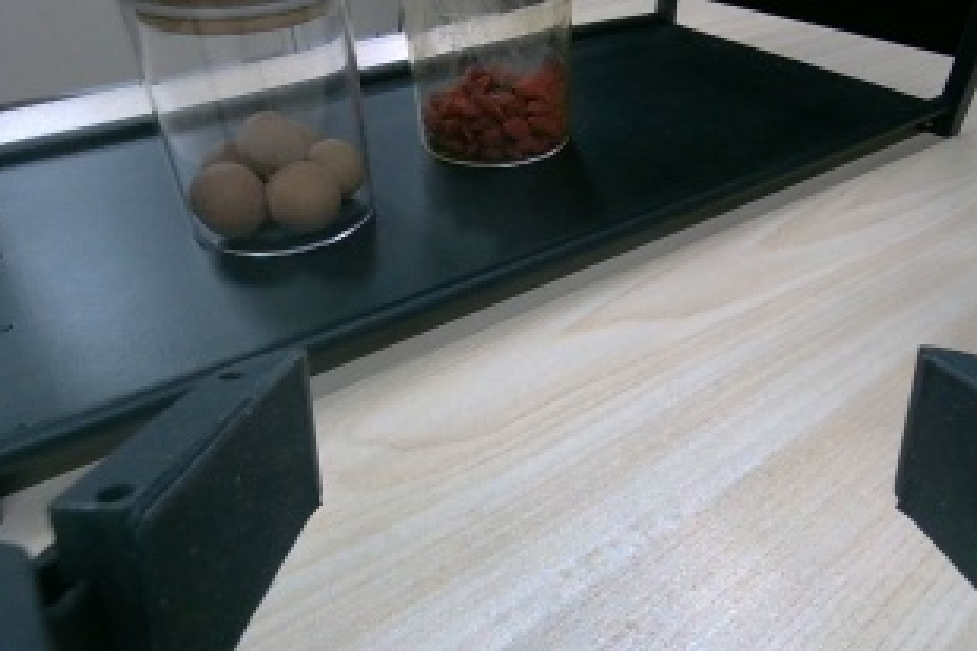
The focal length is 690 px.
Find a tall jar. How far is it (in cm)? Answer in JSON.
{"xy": [235, 11], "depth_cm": 18.0}
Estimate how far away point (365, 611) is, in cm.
13.6
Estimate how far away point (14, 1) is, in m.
1.24
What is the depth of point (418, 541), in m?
0.15
